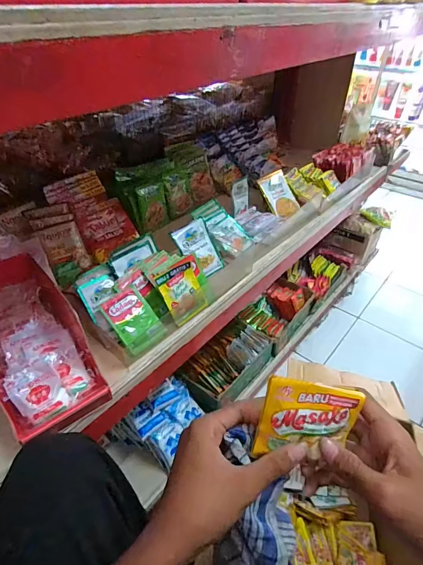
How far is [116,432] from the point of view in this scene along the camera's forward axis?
827mm

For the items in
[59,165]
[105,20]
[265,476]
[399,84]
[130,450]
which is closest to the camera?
[105,20]

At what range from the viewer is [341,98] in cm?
110.0

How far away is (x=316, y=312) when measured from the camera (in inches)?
46.40

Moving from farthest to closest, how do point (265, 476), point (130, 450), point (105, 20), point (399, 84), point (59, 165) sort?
1. point (399, 84)
2. point (130, 450)
3. point (59, 165)
4. point (265, 476)
5. point (105, 20)

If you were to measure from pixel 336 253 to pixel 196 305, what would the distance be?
3.144 feet

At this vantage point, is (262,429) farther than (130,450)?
No

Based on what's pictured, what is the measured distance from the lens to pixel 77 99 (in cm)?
25.2

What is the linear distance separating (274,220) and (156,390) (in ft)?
1.59

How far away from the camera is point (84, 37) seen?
0.24 m

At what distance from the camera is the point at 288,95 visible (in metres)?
1.17

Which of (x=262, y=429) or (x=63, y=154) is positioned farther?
(x=63, y=154)

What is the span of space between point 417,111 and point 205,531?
8.169 feet

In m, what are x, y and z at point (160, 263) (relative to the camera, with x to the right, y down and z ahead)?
(-0.087, -0.032, 0.574)

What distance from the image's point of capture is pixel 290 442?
11.80 inches

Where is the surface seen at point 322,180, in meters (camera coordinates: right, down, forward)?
(0.292, -0.269, 0.893)

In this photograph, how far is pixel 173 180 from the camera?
804 mm

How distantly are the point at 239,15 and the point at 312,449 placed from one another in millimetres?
429

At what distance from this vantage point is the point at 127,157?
813mm

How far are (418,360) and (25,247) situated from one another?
1273 millimetres

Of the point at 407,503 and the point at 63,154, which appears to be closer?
the point at 407,503

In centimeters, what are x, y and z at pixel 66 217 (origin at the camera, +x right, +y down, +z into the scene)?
(-28.0, -12.6, 65.4)

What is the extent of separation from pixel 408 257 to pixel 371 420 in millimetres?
1781
